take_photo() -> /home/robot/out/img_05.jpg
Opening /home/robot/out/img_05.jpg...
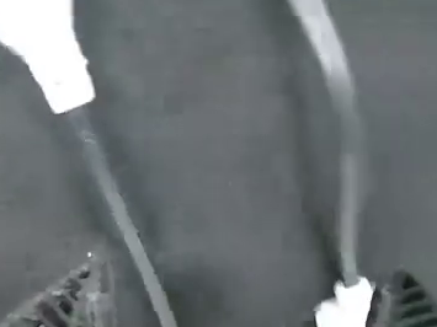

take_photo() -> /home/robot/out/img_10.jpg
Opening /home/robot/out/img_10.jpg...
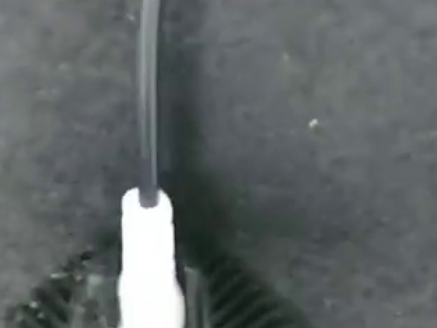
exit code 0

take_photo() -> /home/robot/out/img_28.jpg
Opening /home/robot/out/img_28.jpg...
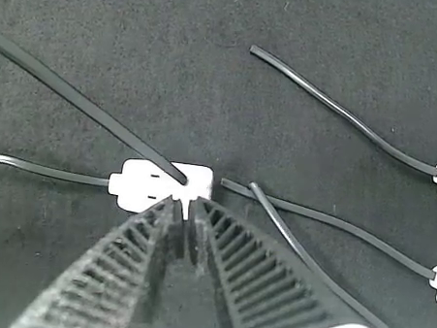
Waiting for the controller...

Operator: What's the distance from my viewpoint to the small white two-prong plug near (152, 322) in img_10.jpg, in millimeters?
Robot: 115 millimeters
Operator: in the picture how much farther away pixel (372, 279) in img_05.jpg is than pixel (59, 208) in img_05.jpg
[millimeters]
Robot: 27 millimeters
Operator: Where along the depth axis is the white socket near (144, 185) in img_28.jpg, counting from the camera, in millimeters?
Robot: 240 millimeters
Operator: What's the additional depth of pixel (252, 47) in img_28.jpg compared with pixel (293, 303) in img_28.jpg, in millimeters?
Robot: 177 millimeters
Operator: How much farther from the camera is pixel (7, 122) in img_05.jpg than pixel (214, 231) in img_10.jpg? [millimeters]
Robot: 53 millimeters
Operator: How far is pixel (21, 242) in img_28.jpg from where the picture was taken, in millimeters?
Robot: 251 millimeters
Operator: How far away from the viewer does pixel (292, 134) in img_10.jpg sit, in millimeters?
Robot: 102 millimeters
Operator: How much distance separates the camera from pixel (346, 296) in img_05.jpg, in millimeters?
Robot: 198 millimeters
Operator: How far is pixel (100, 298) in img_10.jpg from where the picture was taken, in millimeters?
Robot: 111 millimeters
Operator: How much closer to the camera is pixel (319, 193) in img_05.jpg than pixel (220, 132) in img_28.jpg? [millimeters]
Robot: 73 millimeters
